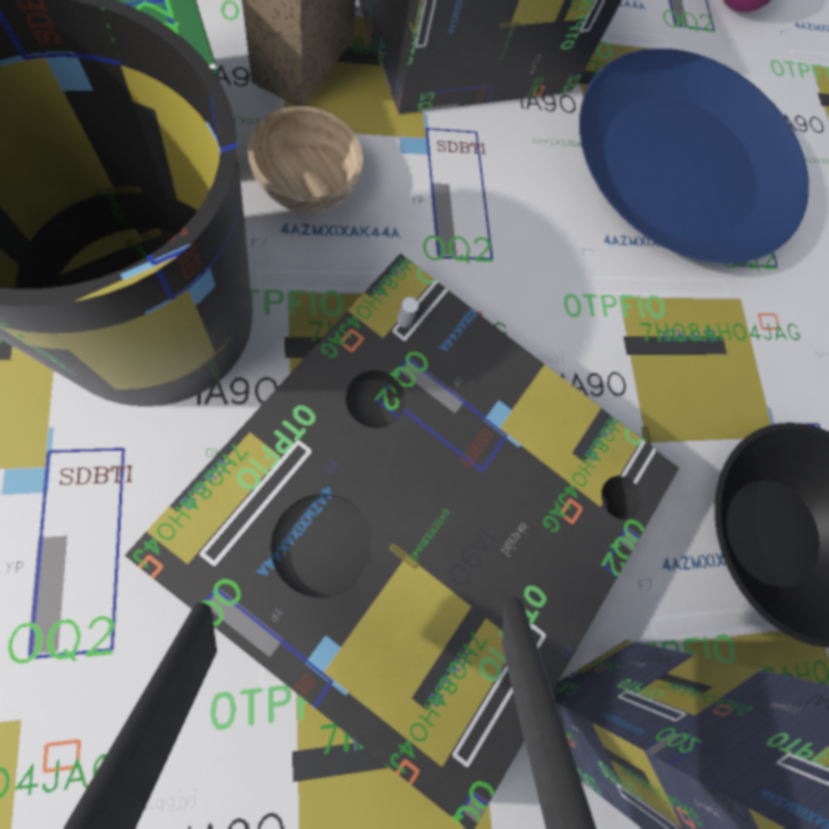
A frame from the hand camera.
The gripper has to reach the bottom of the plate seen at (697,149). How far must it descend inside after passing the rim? Approximately 13 mm
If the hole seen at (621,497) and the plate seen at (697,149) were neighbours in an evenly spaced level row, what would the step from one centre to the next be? Approximately 207 mm
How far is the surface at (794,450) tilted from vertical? Approximately 43°
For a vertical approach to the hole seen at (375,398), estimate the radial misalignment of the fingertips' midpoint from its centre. Approximately 81 mm
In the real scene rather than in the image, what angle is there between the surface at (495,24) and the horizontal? Approximately 90°
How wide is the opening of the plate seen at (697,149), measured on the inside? Approximately 137 mm
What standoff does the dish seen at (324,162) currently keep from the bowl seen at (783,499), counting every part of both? Approximately 210 mm
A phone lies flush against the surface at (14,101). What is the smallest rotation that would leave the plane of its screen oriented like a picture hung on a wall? Approximately 3°
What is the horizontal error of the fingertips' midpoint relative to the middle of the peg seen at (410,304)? Approximately 118 mm
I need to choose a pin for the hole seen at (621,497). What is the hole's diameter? Approximately 18 mm
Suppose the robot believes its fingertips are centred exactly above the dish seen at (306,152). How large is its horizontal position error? Approximately 202 mm
